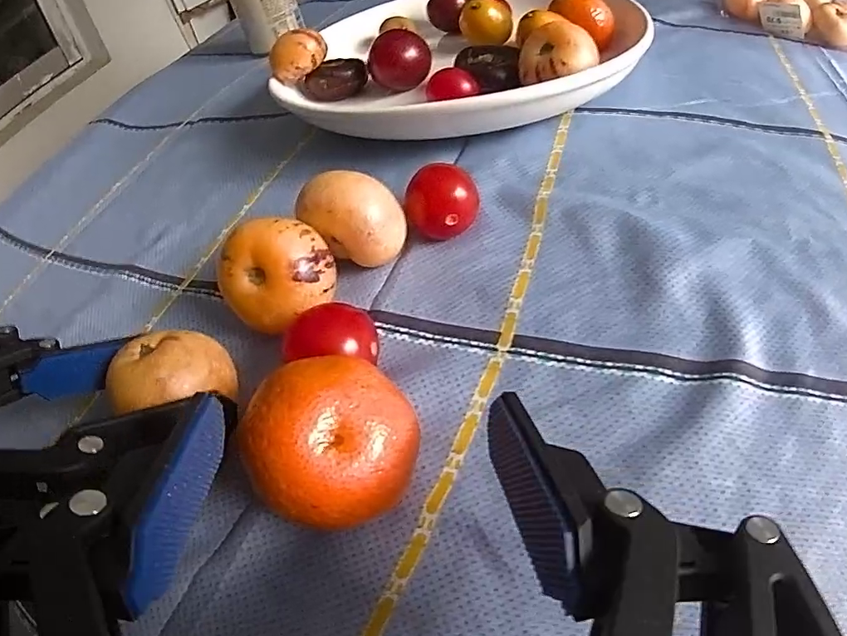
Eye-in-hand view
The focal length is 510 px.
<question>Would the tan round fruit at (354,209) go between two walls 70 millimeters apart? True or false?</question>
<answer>True</answer>
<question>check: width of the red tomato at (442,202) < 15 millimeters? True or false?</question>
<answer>False</answer>
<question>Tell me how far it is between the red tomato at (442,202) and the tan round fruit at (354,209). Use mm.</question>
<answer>35 millimeters</answer>
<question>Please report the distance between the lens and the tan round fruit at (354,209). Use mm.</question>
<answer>189 millimeters</answer>
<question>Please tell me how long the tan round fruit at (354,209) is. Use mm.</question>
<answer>45 millimeters</answer>
